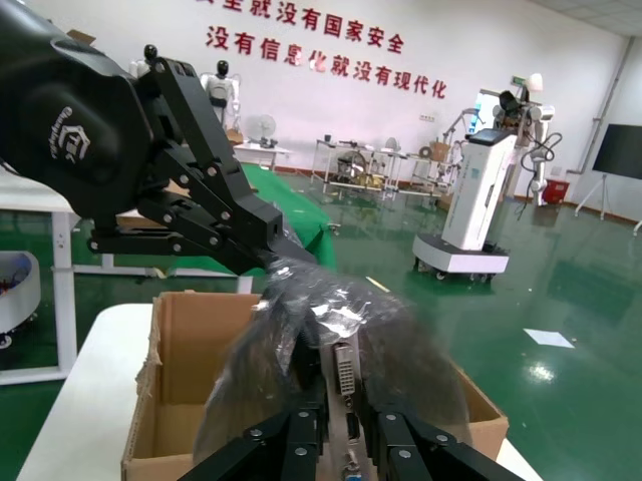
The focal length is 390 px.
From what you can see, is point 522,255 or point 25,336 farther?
point 522,255

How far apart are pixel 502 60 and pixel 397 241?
4174mm

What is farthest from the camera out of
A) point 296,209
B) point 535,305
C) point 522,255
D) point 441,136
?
point 441,136

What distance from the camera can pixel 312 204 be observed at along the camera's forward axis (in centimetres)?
162.9

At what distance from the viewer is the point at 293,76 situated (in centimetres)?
574.8

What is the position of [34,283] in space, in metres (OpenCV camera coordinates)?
(-1.276, 0.177, 1.718)

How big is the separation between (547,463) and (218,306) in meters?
1.557

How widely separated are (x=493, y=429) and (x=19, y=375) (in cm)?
169.1

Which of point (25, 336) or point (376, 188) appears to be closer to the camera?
point (25, 336)

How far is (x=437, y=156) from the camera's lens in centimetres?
608.9

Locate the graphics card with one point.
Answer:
(347, 386)

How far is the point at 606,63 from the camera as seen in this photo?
6257 millimetres

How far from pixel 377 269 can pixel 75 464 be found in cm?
280.5

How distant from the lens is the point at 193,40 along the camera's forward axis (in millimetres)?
5207

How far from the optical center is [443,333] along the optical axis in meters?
2.288

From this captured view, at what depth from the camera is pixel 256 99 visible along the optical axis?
5735 mm

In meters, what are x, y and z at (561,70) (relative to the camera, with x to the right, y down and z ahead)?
(3.830, -2.778, 6.250)

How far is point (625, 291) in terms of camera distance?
3541 millimetres
